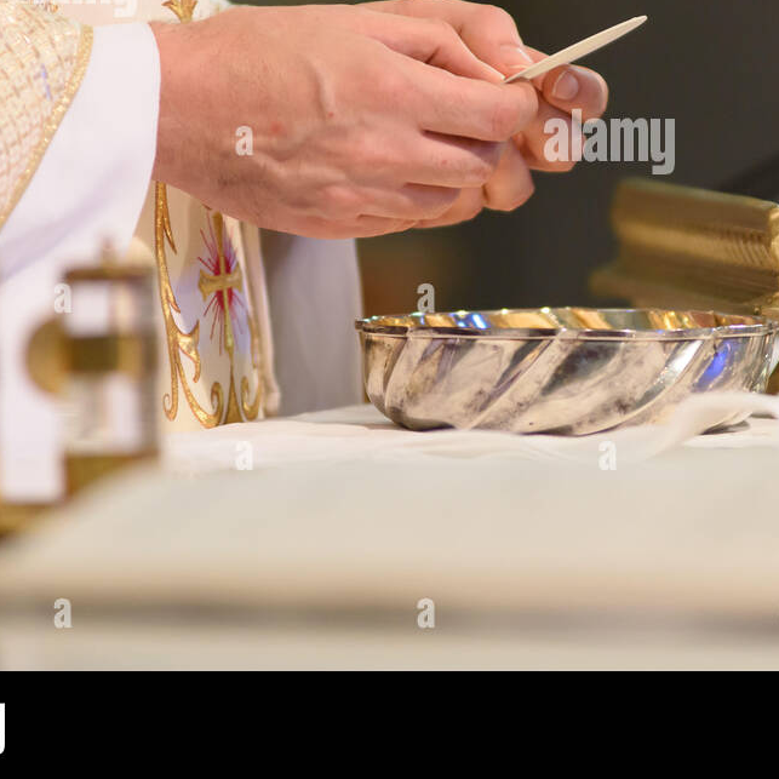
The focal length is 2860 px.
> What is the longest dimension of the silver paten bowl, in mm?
156 mm
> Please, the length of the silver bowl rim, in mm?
165 mm
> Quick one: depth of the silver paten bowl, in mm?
1096 mm
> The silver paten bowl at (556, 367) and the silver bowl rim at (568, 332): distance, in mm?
14 mm
